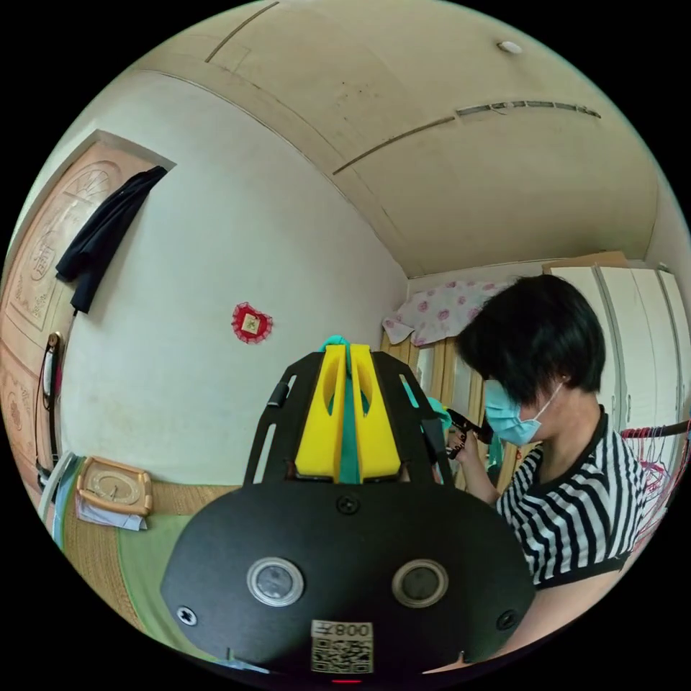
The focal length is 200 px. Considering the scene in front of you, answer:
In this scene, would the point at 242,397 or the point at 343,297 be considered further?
the point at 343,297

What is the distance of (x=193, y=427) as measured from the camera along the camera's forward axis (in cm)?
105.7

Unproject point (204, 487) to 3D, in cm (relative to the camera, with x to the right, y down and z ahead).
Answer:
(-103.8, 96.2, 101.6)

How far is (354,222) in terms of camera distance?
85.44 inches

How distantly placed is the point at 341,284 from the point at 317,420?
2156mm

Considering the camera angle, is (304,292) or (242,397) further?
(304,292)

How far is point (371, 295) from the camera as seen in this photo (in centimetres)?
252.6

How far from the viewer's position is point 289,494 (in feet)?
0.16

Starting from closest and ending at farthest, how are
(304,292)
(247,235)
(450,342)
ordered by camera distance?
(247,235)
(304,292)
(450,342)

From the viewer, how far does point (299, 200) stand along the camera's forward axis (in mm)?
1554

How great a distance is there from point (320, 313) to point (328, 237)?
0.81m

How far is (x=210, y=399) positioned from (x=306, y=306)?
3.629 ft

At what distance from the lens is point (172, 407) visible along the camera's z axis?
95.4cm

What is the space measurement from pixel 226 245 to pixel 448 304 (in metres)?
2.46

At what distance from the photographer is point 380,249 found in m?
2.62

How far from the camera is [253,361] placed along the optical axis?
1423 mm

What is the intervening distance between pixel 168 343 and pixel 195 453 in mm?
757

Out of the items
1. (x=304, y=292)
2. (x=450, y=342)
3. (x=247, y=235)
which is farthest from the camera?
(x=450, y=342)

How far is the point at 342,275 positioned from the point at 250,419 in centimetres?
166.5

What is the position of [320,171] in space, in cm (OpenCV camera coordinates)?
(-32.4, -195.7, 167.6)

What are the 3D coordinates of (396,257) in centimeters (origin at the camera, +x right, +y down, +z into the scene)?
(72.5, -149.2, 296.6)

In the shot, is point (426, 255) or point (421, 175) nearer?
point (421, 175)

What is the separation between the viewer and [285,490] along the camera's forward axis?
49 millimetres
